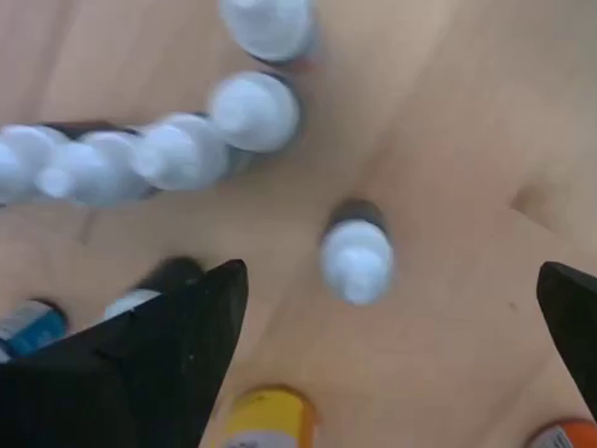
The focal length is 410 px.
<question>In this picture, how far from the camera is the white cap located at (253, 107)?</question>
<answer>Close to 82 millimeters.</answer>
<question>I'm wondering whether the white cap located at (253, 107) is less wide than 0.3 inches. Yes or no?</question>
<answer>No.</answer>
